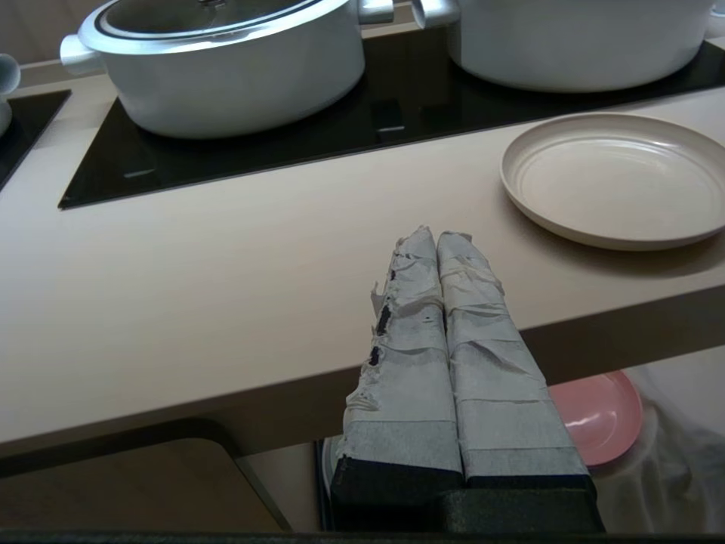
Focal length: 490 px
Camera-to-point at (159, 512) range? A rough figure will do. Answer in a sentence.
The point at (159, 512) has a depth from the camera of 393 mm.

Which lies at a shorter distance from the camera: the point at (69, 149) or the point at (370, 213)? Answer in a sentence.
The nearer to the camera, of the point at (69, 149) and the point at (370, 213), is the point at (370, 213).

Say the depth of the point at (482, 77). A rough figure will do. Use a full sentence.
The camera's distance to the point at (482, 77) comes out to 591 mm.

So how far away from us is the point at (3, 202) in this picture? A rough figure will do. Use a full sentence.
The camera's distance to the point at (3, 202) comes out to 549 mm.

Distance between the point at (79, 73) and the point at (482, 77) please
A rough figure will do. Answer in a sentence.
The straight-line distance between the point at (79, 73) and the point at (482, 77) is 494 mm.

